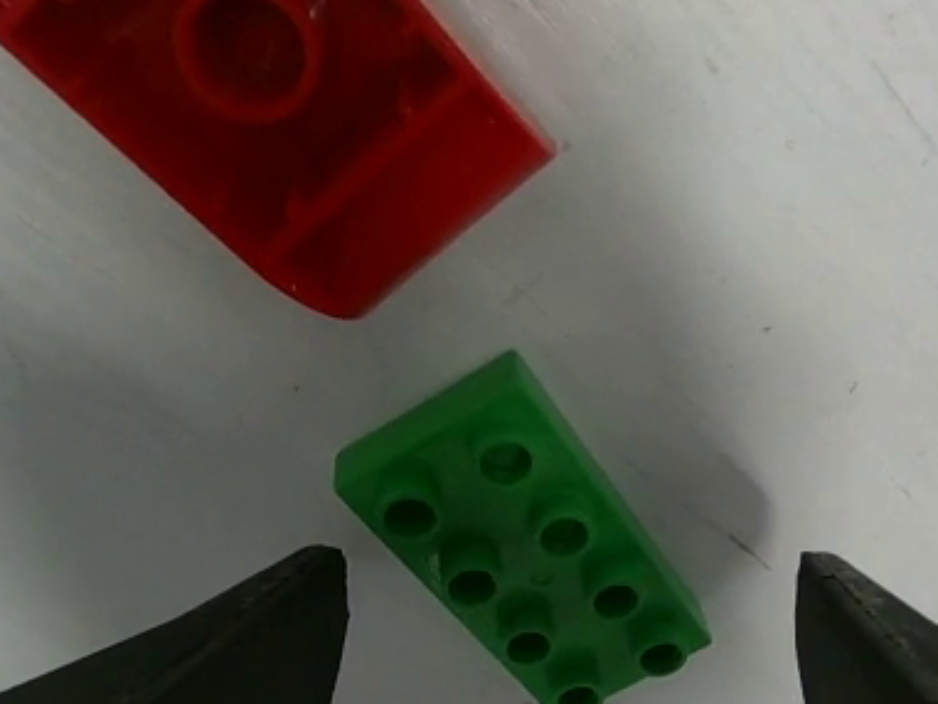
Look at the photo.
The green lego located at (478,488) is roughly 3 centimeters across.
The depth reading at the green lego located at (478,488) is 14 centimeters.
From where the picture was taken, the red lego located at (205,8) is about 9 centimeters away.
